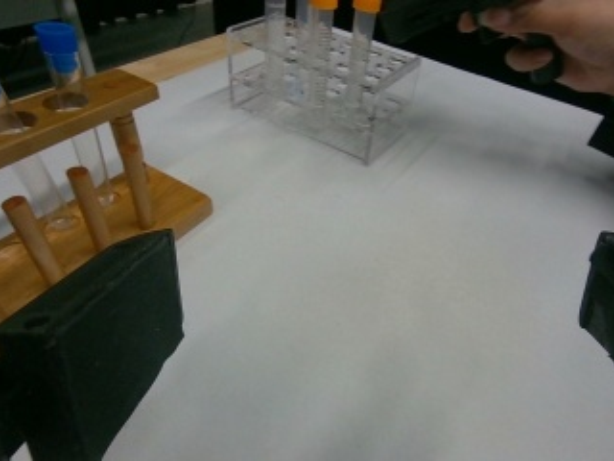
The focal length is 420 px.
Now find how far the point at x=125, y=20 is from the wooden rack at x=91, y=208. Use millimetres.
2374 mm.
Now find how far the point at x=279, y=45 is from the point at x=342, y=431. Use millimetres.
300 mm.
Now find how far the point at x=584, y=187 is from the point at x=388, y=337. Use millimetres.
256 mm.
Now find how far the point at x=407, y=267 is from the point at x=210, y=417. Use millimetres.
149 mm.
Say the depth of the wooden rack at x=91, y=208. Use millimetres.
220 mm.
